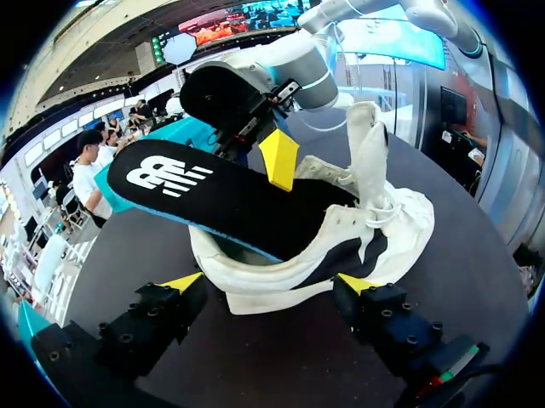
Prompt: What distance is there between pixel <180, 67> and pixel <220, 220>? Report lengths in m. Answer in a sentence.
Response: I get 7.716 meters.

Prompt: i need the depth for pixel <262, 98>
Report lengths in m. Tell me briefly.
Response: 0.150 meters or so.

Prompt: How far into the scene is pixel <215, 283>, counting from the camera? Report lengths in m. Answer in a sentence.
Response: It's 0.135 meters away.

